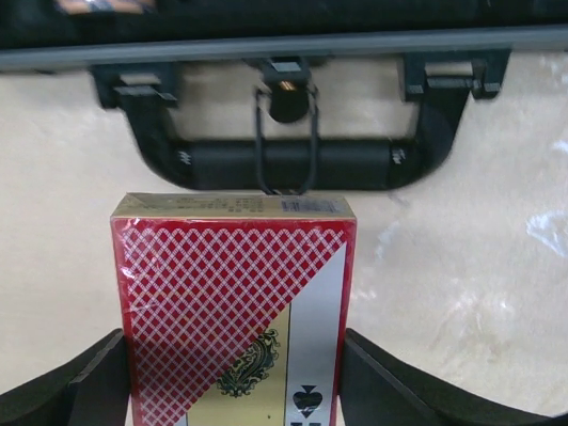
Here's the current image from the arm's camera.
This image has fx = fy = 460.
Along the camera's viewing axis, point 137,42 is 17.4 cm out.
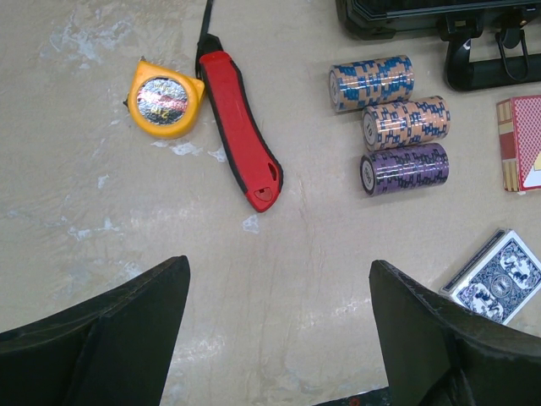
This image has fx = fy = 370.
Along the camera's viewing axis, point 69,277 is 32.4 cm out.
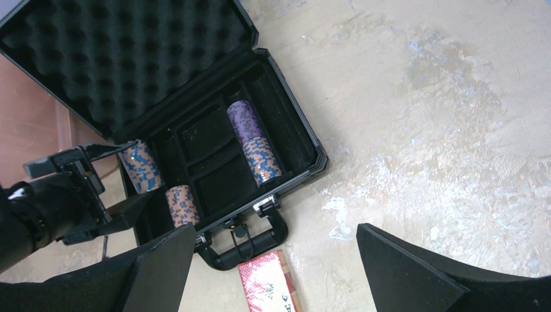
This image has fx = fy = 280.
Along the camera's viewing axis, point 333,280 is 37.1 cm out.
